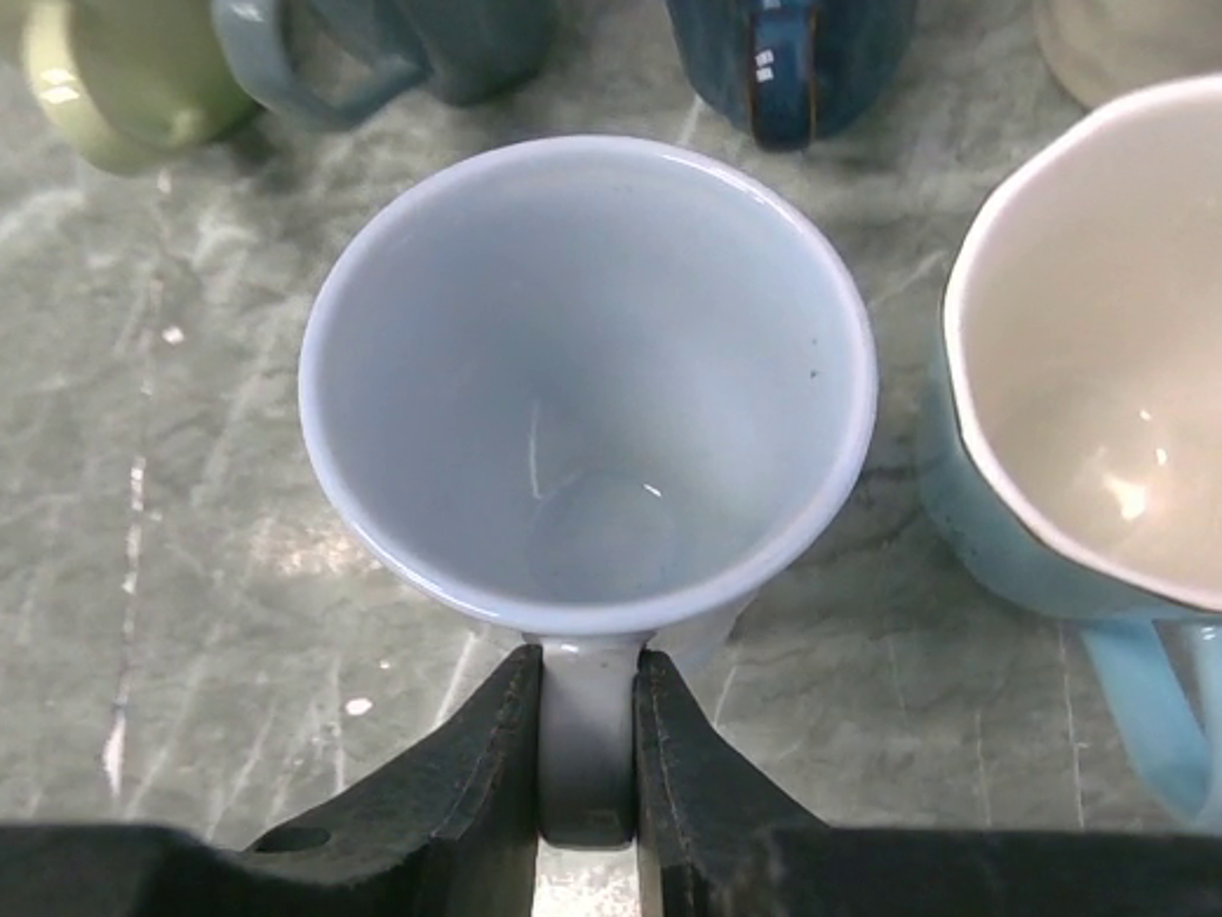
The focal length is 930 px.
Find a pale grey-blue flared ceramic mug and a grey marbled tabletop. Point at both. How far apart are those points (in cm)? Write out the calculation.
Pale grey-blue flared ceramic mug: pixel (586, 400), depth ≈ 19.1 cm
Grey marbled tabletop: pixel (66, 591), depth ≈ 30.7 cm
Gap across the image ≈ 18.4 cm
Depth gap = 30.7 - 19.1 = 11.6 cm
Distance = sqrt(gap across the image^2 + depth gap^2) = sqrt(18.4^2 + 11.6^2) = 21.8 cm
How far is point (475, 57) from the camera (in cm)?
26.6
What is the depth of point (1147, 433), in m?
0.231
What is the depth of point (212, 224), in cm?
31.1
